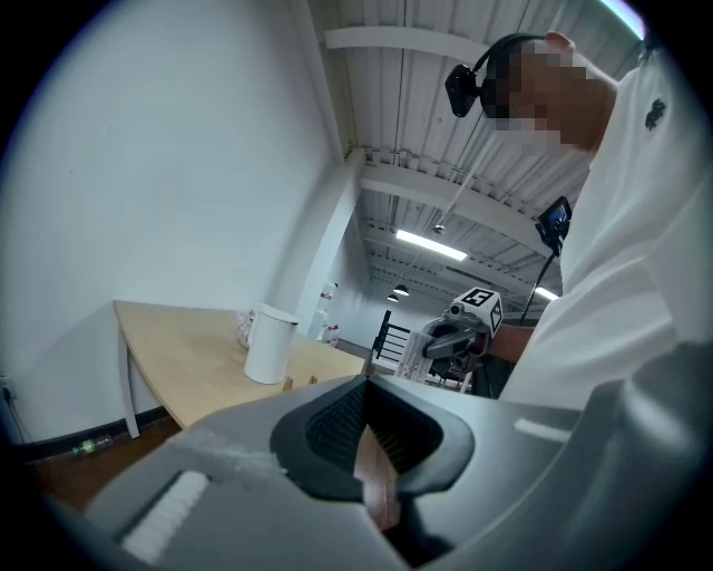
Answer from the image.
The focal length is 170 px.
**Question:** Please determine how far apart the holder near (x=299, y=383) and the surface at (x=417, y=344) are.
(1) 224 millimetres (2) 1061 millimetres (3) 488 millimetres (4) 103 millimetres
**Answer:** 3

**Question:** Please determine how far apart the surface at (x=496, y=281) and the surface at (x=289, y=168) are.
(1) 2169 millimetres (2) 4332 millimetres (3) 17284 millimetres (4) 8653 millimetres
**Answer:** 2

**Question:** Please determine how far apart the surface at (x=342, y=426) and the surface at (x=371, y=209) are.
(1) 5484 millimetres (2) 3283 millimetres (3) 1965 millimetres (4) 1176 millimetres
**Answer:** 2

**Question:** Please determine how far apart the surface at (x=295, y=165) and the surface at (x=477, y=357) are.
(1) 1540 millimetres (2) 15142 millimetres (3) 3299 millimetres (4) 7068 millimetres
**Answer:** 1

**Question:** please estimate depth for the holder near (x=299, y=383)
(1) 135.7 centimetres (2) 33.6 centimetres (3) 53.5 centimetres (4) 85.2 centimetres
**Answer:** 3

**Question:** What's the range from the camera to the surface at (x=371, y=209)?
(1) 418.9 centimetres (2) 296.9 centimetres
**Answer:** 2

